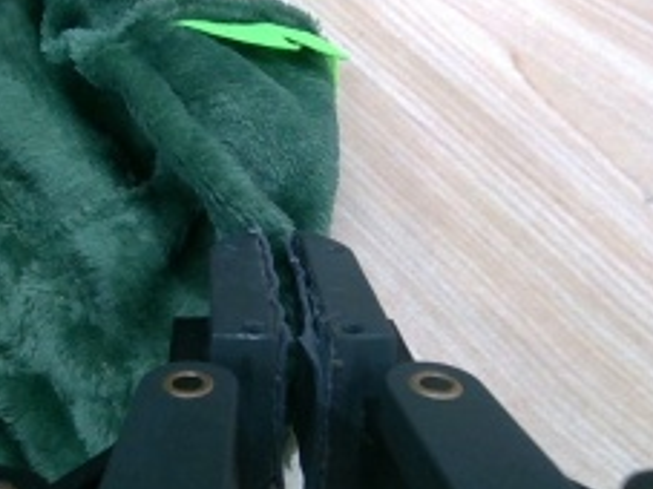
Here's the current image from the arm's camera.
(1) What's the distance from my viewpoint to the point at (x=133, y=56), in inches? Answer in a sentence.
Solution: Measured from the camera, the point at (x=133, y=56) is 4.3 in away.
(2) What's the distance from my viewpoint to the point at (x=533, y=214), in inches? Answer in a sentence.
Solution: Measured from the camera, the point at (x=533, y=214) is 7.1 in away.
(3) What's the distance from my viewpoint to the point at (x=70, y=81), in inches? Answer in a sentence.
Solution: Measured from the camera, the point at (x=70, y=81) is 5.3 in away.
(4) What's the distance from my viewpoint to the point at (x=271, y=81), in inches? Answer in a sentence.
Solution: Measured from the camera, the point at (x=271, y=81) is 4.5 in away.
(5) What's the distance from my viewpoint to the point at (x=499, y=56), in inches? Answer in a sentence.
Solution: Measured from the camera, the point at (x=499, y=56) is 8.0 in away.
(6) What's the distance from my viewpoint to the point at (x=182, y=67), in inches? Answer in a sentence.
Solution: Measured from the camera, the point at (x=182, y=67) is 4.4 in away.
